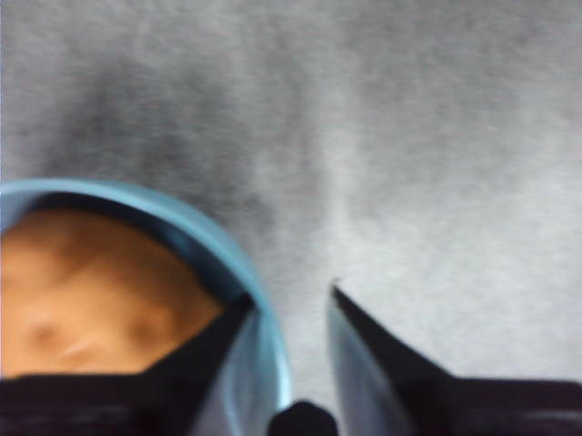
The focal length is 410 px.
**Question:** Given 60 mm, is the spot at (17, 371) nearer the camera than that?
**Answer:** no

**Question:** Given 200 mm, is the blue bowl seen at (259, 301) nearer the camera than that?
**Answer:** yes

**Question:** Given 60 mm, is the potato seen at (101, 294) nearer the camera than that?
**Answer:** no

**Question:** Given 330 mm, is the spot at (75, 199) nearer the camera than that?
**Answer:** yes

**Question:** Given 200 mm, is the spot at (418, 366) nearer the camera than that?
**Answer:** yes

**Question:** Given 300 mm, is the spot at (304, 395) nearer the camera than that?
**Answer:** yes

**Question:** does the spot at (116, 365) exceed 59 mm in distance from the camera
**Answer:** yes

